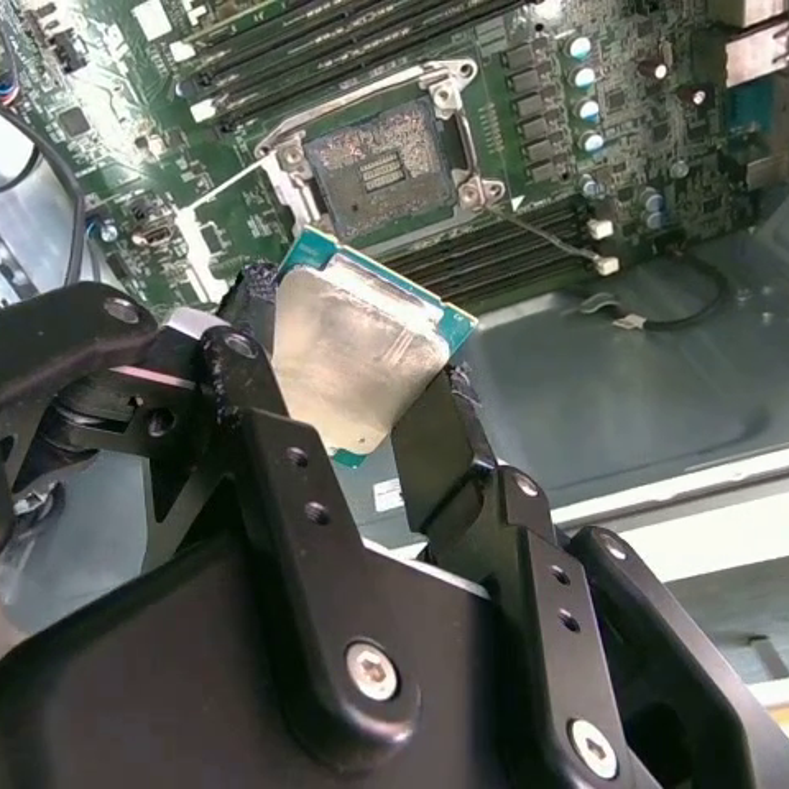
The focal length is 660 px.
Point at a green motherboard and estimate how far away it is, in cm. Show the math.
Pixel: (400, 127)
Endpoints: (68, 156), (765, 156)
Size in the image = 765 - 68 = 697 px
Real size ≈ 30.9 cm
Depth = focal length · real size / size in the image = 660 · 30.9 / 697 = 29.3 cm
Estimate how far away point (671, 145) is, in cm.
29.2
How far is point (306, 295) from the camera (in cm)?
13.9
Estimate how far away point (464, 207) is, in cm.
30.5
